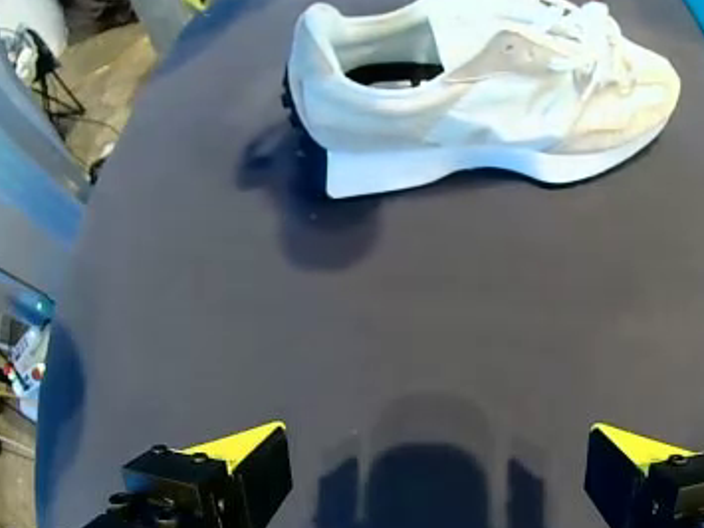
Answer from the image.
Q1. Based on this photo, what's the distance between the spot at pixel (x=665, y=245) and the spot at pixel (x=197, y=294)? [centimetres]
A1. Just about 33.1 centimetres.

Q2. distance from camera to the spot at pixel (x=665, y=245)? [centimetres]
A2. Close to 22.9 centimetres.

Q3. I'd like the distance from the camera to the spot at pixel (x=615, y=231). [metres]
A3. Around 0.241 metres.

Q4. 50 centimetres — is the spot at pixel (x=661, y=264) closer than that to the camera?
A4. yes

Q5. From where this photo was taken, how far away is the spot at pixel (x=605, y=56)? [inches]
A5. Somewhere near 7.9 inches.

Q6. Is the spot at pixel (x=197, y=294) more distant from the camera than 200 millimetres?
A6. yes

